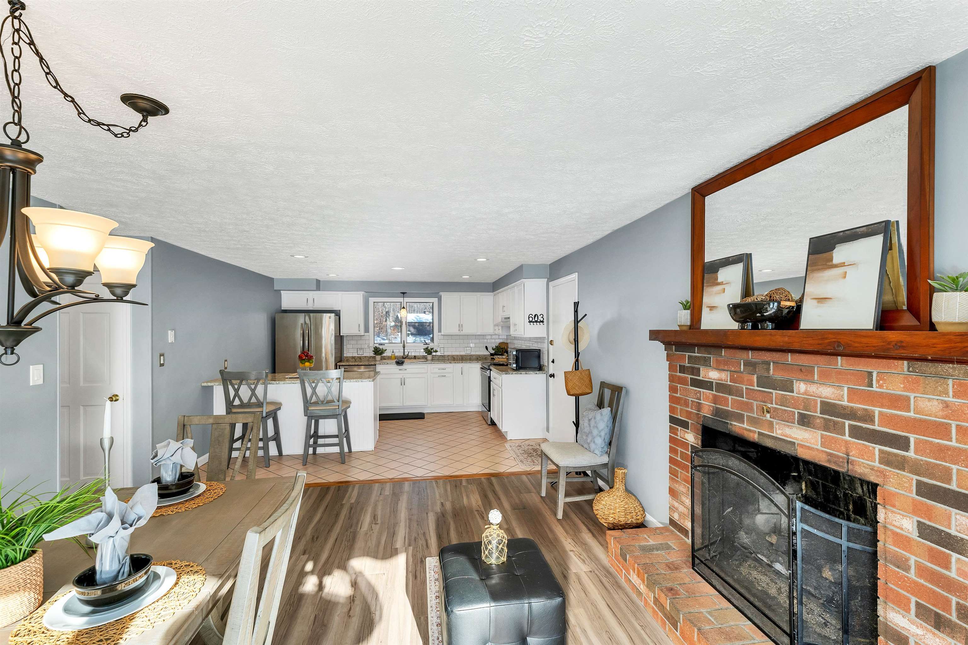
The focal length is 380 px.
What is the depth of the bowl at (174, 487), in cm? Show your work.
Opposite edges: (151, 482), (194, 473)
Actual size ≈ 20.8 cm
Apparent size = sqrt((194 - 151)^2 + (482 - 473)^2) = 44 px
Depth = focal length * actual size / apparent size = 380 * 20.8 / 44 = 179.6 cm
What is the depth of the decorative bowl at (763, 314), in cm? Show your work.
Opposite edges: (727, 308), (799, 308)
Actual size ≈ 33.8 cm
Apparent size = 799 - 727 = 72 px
Depth = focal length * actual size / apparent size = 380 * 33.8 / 72 = 178.4 cm
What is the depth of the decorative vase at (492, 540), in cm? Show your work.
Opposite edges: (494, 509), (494, 564)
Actual size ≈ 26.7 cm
Apparent size = 564 - 509 = 55 px
Depth = focal length * actual size / apparent size = 380 * 26.7 / 55 = 184.5 cm
